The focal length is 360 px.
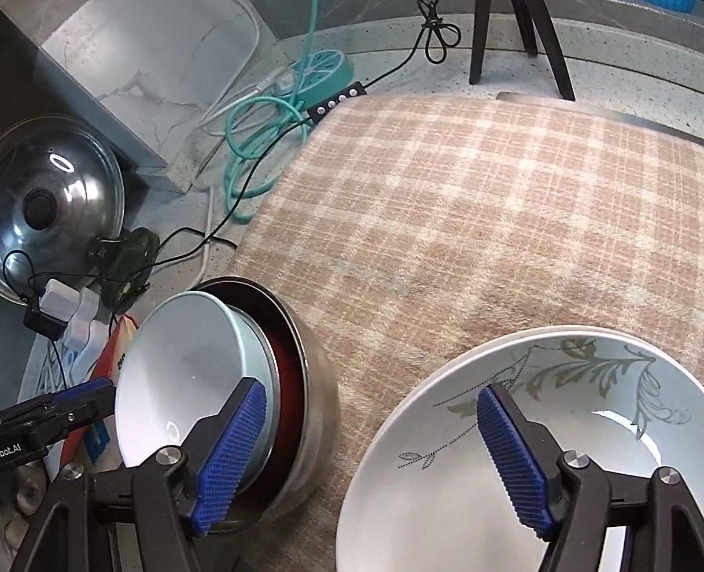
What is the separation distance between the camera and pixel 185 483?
69mm

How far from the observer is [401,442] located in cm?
14.2

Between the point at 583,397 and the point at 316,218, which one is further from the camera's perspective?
the point at 316,218

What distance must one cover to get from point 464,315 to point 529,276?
0.045 metres

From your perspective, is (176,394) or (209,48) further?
(209,48)

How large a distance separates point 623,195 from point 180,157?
1.691 ft

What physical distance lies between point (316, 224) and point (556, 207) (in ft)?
0.587

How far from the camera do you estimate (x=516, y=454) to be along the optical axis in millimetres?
78

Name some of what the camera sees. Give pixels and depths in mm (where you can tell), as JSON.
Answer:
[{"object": "steel bowl", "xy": [314, 395], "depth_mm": 146}, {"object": "pot lid", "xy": [46, 205]}]

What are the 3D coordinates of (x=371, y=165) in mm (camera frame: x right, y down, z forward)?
(15, -100, 286)

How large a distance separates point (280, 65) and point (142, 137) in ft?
0.876

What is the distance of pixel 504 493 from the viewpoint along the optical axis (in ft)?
0.435

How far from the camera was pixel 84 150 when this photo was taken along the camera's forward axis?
44.7cm

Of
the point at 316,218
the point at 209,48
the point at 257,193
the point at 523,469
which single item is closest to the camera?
the point at 523,469

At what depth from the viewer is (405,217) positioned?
24.9cm

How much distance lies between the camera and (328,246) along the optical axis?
26.6 cm

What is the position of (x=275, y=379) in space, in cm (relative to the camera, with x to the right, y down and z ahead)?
(-3.4, 4.1, 15.3)

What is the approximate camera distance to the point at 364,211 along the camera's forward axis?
0.876 feet
